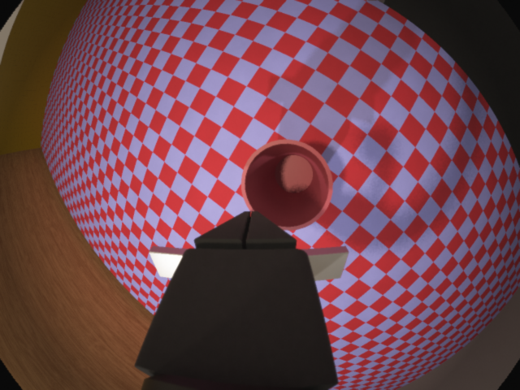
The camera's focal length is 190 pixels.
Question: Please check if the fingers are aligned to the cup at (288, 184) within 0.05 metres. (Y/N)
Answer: Y.

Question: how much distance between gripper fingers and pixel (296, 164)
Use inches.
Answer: 3.6 inches.

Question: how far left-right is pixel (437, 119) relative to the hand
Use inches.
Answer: 8.6 inches right.

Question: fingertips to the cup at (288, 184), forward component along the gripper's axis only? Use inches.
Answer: 2.9 inches.

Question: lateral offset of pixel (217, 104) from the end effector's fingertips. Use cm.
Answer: 4.7 centimetres left.

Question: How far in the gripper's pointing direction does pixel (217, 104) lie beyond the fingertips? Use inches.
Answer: 4.5 inches.

